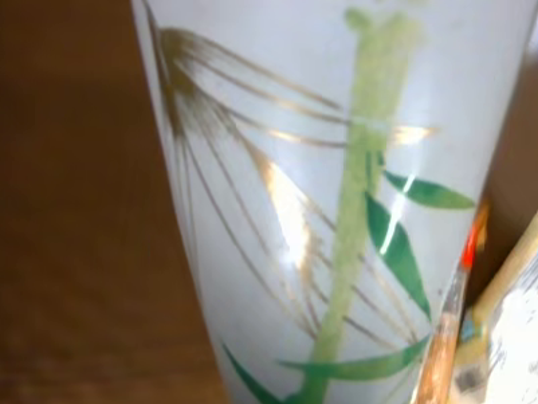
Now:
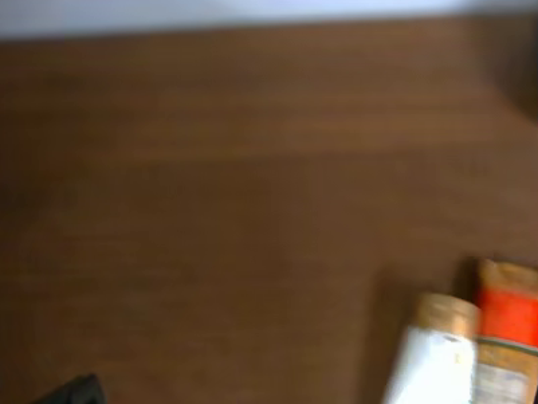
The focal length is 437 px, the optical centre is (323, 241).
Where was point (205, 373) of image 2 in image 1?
[139, 287]
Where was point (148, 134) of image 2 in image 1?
[56, 44]
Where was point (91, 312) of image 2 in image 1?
[17, 232]
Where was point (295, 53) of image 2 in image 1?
out of view
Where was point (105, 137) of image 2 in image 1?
[5, 45]
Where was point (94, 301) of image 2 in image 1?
[18, 222]
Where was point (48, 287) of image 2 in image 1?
out of view
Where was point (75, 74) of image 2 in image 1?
out of view
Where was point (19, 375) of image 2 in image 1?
out of view
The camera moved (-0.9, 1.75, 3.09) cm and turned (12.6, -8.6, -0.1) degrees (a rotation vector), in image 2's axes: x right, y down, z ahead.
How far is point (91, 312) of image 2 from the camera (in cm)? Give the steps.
Same point in image 1: (17, 232)
Lens distortion: small
Corrected for the turn = (17, 232) rotated by (-12.6, 8.6, 0.1) degrees = (102, 326)
Shift in y = 326 − 312 = 14 px
Pixels from centre = 326 − 241 = 85 px
Depth = (focal length × move down − pixels from centre × move ahead) / shift = (437 × 1.75 − 85 × 3.09) / 14 = (764.75 − 262.65) / 14 = 502.1 / 14 = 35.9 cm
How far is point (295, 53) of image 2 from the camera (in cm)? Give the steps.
Same point in image 1: out of view, so can't triangulate
Estimated depth ≈ 44.1 cm
